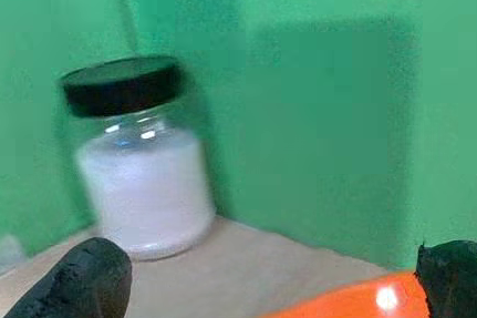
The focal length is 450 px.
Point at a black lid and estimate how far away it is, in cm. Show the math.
Location: (138, 83)
Endpoints: (65, 96), (180, 77)
Size in pixels = √((180 - 65)² + (96 - 77)²) = 117 px
Real size ≈ 8.4 cm
Distance = focal length × real size / size in pixels = 450 × 8.4 / 117 = 32.3 cm
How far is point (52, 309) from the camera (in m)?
0.069
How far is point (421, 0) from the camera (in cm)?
23.9
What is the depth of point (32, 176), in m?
0.383
